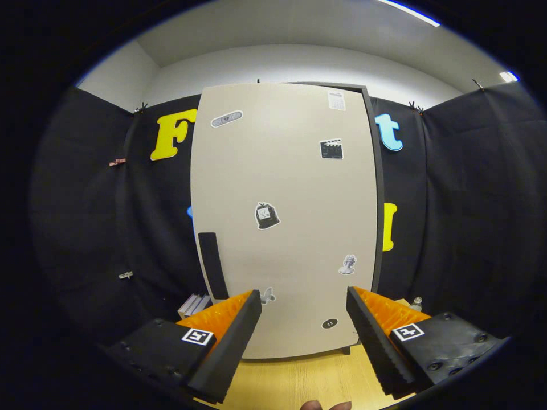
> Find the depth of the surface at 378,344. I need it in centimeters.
6cm.
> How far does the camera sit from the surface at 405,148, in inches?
34in.
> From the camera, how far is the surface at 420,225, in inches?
34in.
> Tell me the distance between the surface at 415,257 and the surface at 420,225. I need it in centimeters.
24cm.
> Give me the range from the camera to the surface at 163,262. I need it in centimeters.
78cm.
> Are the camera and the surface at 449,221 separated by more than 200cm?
No.
